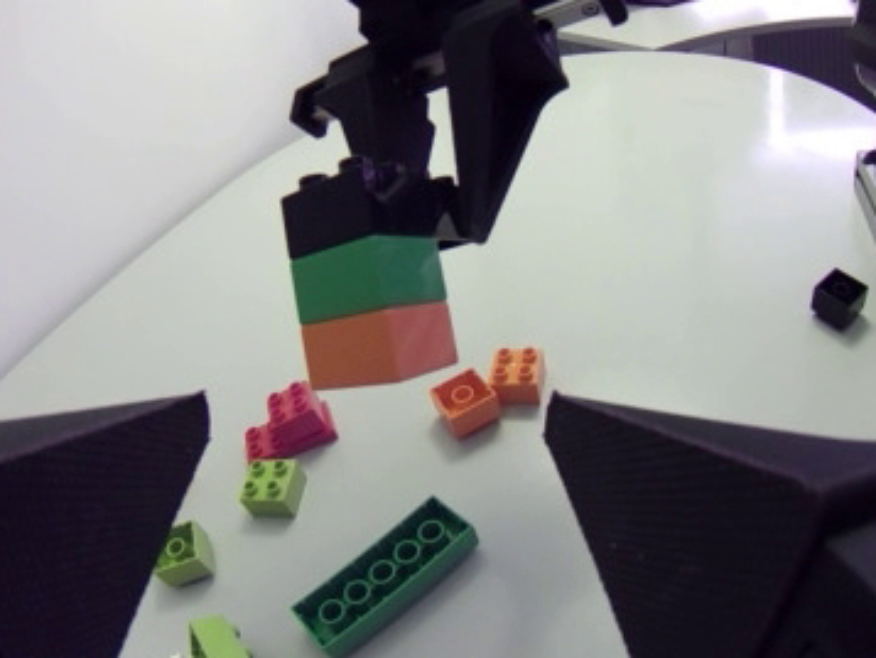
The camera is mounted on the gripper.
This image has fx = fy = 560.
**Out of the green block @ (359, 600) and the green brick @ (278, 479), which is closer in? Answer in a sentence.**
The green block is closer.

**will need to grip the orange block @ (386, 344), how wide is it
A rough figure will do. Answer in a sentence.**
It's about 2 cm across.

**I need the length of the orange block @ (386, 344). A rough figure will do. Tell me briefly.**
Looks like 4 cm.

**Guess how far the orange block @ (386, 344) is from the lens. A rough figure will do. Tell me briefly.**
About 15 cm.

